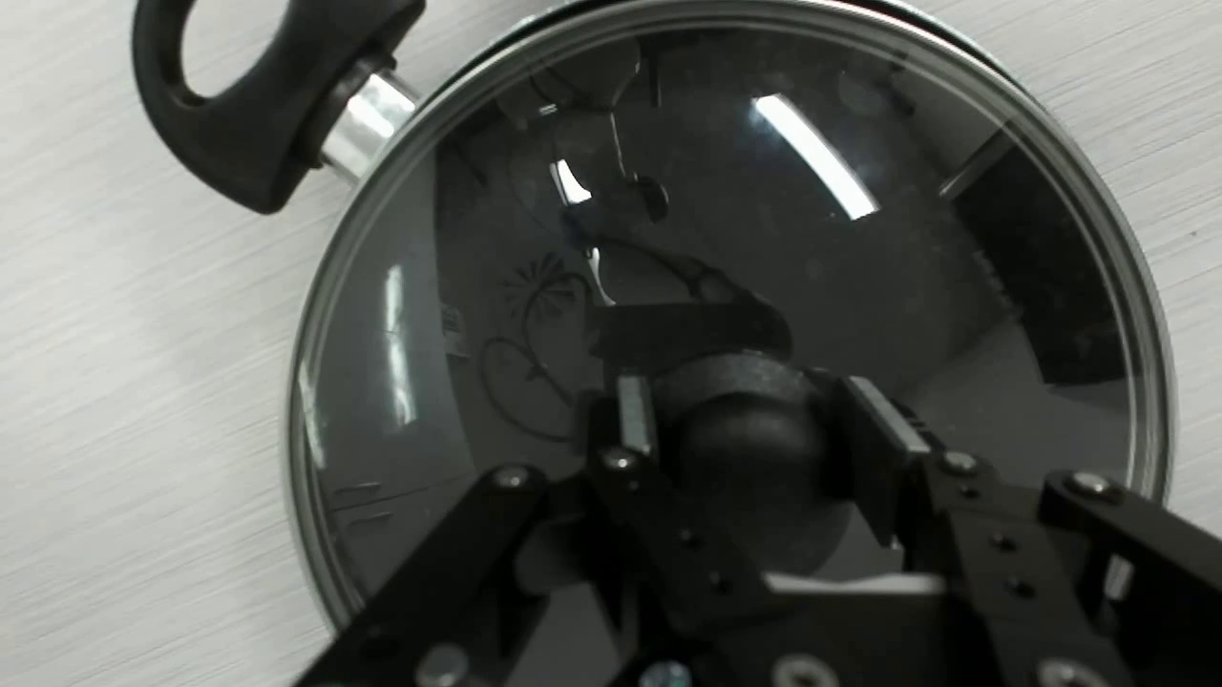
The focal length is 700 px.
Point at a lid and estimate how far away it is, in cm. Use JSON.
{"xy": [706, 177], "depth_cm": 20.2}
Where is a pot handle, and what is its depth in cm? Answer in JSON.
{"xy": [243, 135], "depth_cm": 19.8}
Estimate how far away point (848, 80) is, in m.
0.20
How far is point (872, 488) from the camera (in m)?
0.14
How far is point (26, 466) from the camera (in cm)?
32.6
